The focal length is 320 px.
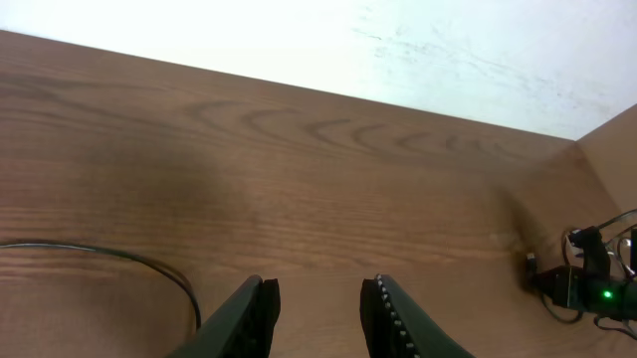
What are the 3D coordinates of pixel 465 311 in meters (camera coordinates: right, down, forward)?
(0.229, 0.211, 0.510)

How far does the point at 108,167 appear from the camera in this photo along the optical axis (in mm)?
415

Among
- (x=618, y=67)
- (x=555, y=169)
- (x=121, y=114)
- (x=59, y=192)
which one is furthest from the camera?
(x=555, y=169)

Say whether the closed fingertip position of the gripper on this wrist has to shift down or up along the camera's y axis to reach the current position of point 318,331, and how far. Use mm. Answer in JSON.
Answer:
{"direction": "down", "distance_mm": 160}

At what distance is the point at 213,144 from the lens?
49.1 centimetres

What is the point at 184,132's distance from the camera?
0.484 metres

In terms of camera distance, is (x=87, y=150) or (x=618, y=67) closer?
(x=87, y=150)

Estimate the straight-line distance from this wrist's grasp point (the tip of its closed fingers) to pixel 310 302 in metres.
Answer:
0.354

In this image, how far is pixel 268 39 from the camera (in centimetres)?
53.4

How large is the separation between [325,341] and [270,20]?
0.474 meters

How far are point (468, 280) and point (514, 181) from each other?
32.9cm

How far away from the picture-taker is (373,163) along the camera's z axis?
60.2 cm

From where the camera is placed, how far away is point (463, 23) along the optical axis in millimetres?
565

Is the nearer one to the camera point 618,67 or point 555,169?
point 618,67

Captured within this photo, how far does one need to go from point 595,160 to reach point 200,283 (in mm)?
1118

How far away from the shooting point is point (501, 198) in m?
0.696

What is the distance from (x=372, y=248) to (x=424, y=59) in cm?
37.7

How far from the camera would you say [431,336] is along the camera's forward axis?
0.062 meters

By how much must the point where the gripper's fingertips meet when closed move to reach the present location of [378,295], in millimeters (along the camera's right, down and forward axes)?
(17, -1, -6)

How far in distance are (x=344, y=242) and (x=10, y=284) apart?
38.6 centimetres

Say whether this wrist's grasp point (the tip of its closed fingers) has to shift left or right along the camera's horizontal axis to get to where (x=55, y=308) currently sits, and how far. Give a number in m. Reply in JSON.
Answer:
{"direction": "left", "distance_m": 0.267}

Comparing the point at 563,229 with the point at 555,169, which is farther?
the point at 555,169

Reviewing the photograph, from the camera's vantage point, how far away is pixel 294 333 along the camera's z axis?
397 mm

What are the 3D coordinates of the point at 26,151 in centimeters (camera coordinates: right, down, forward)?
(-35.7, -3.3, 38.7)

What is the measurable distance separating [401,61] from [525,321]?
0.512m

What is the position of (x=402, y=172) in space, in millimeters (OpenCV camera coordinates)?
(156, -13, 619)

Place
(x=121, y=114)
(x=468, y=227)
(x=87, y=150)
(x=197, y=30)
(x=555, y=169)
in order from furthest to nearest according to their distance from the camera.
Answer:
(x=555, y=169), (x=468, y=227), (x=197, y=30), (x=121, y=114), (x=87, y=150)
